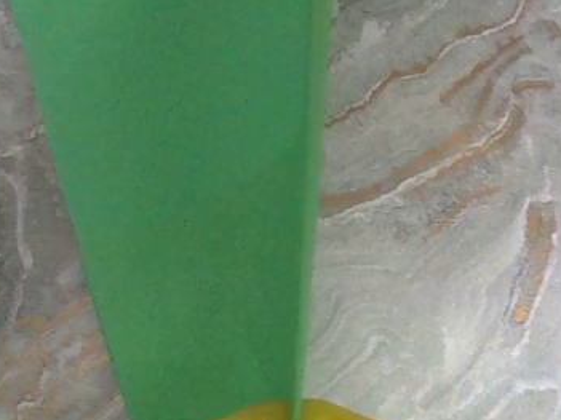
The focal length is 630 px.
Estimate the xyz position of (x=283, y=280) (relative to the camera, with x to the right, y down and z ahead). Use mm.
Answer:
(1, 13, 119)

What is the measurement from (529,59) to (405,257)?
4.9cm

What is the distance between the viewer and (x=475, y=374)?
0.114 m

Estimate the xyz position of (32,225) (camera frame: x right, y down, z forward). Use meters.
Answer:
(-0.049, 0.003, 0.124)

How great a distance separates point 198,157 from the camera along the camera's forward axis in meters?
0.123

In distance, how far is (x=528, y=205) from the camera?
0.396 ft

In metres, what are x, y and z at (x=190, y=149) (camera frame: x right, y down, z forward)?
(-0.018, -0.012, 0.124)

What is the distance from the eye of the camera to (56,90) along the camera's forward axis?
0.423ft

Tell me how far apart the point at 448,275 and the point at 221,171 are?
1.88 inches

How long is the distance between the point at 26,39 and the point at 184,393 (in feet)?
0.266

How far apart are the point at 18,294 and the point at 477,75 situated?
0.101 meters

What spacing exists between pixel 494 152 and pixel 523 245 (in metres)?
0.019

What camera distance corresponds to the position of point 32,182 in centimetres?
12.6

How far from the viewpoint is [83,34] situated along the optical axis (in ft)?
0.423

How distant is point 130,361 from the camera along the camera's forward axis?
0.382ft

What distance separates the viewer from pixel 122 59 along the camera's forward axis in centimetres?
12.7

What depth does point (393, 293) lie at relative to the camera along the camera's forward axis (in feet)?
0.387
